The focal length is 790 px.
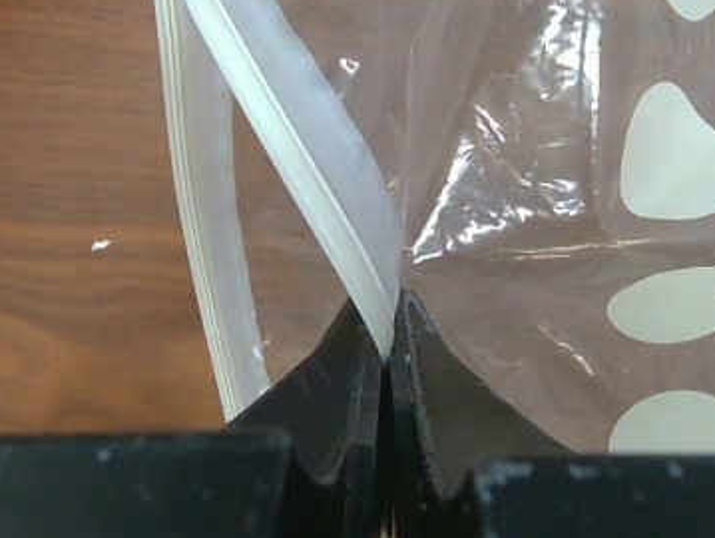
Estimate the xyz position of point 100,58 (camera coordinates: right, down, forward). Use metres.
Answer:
(-0.097, -0.080, 0.296)

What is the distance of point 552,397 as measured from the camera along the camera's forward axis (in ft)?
0.836

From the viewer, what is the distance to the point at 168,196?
0.295 metres

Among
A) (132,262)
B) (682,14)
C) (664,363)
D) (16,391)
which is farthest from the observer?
(16,391)

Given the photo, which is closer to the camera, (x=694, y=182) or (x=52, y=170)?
(x=694, y=182)

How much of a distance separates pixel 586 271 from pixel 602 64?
6.5 centimetres

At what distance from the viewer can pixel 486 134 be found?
245 millimetres

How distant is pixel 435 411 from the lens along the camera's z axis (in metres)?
0.089

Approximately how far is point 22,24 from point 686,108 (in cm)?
24.7

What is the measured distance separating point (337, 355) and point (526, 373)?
0.521 ft

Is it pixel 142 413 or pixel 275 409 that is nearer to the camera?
pixel 275 409

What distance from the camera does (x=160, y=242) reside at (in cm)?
30.0

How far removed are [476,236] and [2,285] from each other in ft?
0.648

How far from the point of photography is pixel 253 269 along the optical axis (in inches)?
11.37

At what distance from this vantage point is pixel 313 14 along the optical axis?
10.03 inches

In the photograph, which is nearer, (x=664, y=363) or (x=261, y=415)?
(x=261, y=415)

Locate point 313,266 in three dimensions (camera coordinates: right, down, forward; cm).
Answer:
(-1.5, -0.1, 28.2)

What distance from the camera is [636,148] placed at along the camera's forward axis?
0.768ft

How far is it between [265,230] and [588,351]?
120mm

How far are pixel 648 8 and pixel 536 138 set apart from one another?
0.051 m

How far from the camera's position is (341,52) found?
0.833 ft

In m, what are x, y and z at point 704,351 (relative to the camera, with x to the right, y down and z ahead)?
(0.108, 0.026, 0.241)

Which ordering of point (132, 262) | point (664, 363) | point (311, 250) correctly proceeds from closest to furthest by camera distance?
point (664, 363) → point (311, 250) → point (132, 262)
